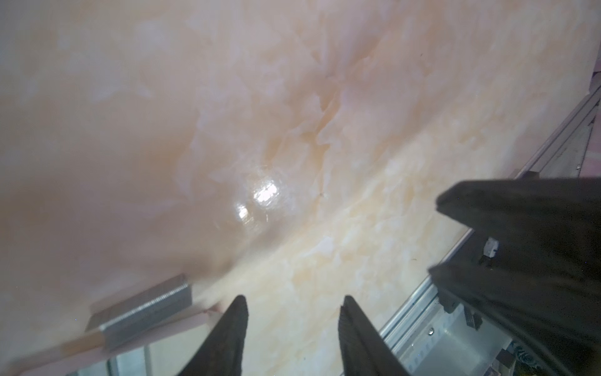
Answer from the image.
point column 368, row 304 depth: 18.3 centimeters
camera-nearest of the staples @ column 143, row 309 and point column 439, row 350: the staples @ column 143, row 309
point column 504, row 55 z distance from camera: 17.6 centimeters
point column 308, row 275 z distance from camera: 13.9 centimeters
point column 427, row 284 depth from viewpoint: 22.6 centimeters
